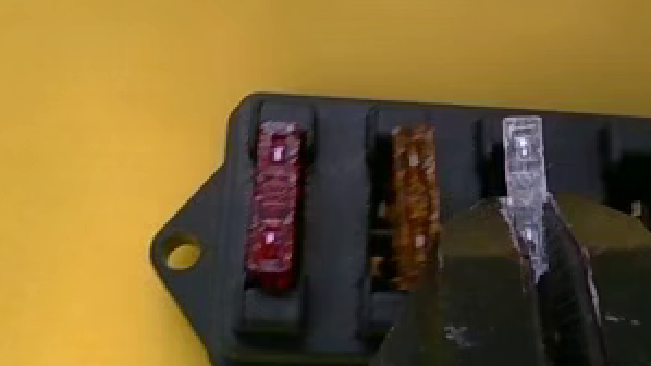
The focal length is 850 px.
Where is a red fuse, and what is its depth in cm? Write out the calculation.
Position in the image: (271, 245)
Edges: (270, 290), (279, 123)
Span in the image = √((279 - 270)² + (290 - 123)²) = 167 px
True span ≈ 2.1 cm
Depth = focal length × true span / span in the image = 850 × 2.1 / 167 = 10.7 cm
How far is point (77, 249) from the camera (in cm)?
11.8
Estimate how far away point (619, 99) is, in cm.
14.1
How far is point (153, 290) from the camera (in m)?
0.118
